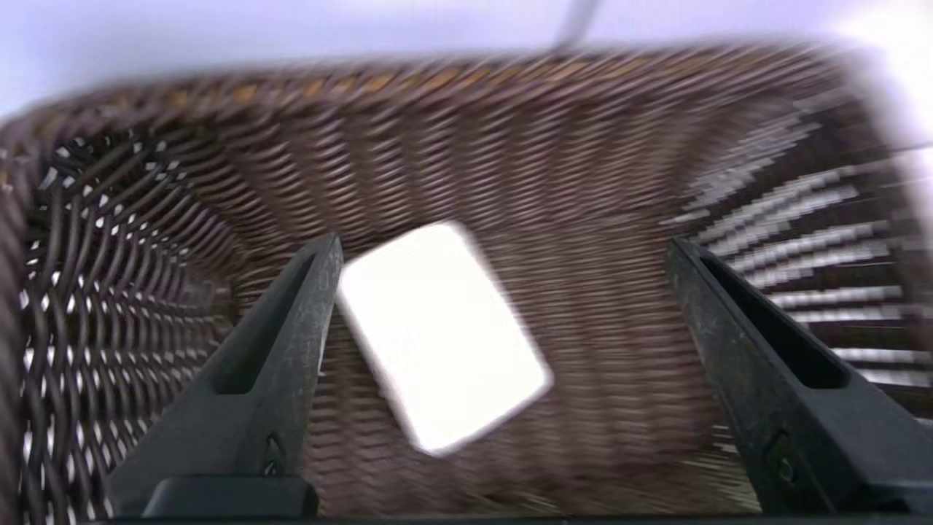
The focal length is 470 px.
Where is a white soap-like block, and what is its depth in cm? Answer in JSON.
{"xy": [437, 336], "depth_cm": 19.8}
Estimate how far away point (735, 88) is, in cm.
17.4
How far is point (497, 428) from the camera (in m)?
0.22
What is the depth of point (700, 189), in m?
0.23
